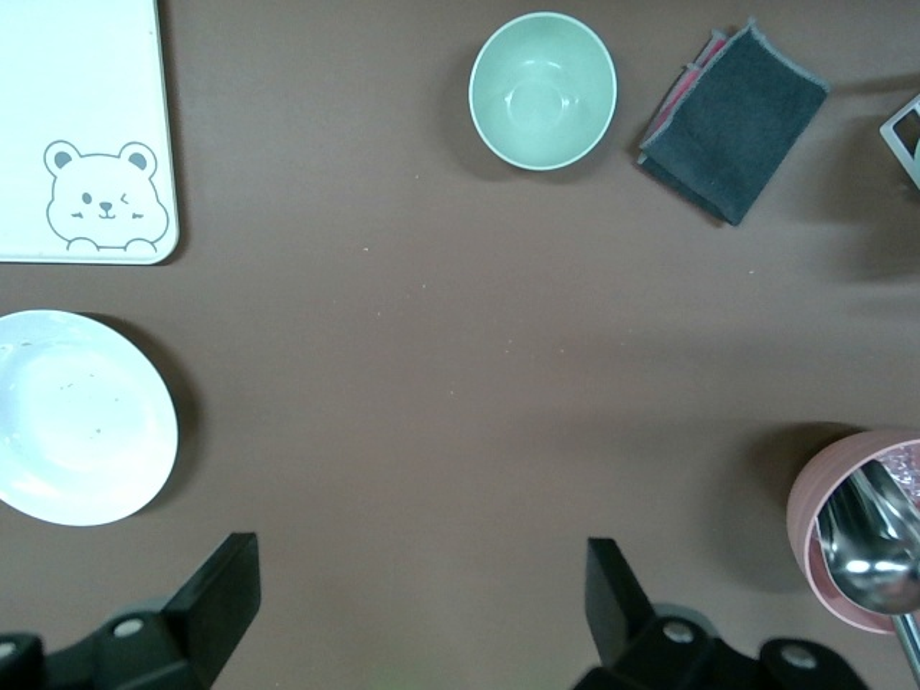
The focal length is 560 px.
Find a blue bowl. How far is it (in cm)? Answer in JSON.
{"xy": [544, 75], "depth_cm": 48.6}
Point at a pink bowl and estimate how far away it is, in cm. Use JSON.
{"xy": [838, 460], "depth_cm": 50.4}
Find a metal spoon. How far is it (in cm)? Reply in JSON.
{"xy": [867, 523], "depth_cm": 53.5}
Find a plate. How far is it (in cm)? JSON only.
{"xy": [88, 423], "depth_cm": 57.3}
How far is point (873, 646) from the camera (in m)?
0.63
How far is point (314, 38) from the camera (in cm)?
49.0
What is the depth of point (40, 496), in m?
0.58
